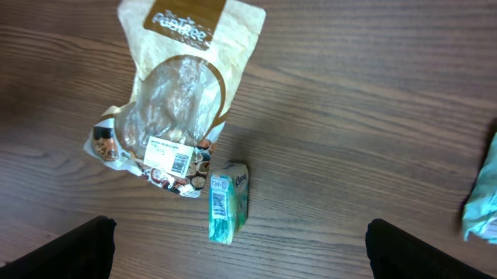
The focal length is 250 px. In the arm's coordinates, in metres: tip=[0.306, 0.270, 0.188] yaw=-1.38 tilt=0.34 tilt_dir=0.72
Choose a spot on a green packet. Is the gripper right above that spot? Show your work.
Green packet: pixel (228, 196)
Where the gripper would land: (277, 146)
Offset right in the image: about -0.044 m
Offset up in the image: about -0.042 m
Image right, in the arm's axes = (cos(yaw), sin(yaw)) = (cos(-1.38), sin(-1.38)) = (0.190, -0.982)
Image up, in the arm's axes = (-sin(yaw), cos(yaw)) = (0.982, 0.190)
Move = offset right * image right + offset up * image up = -0.044 * (0.190, -0.982) + (-0.042) * (0.982, 0.190) = (-0.050, 0.035) m
Goal = tip + move = (0.306, 0.270) + (-0.050, 0.035) = (0.256, 0.305) m
Distance to move = sqrt((-0.050)^2 + 0.035^2) = 0.061 m
Lined up (within 0.02 m)? 0.061 >= 0.02, so no
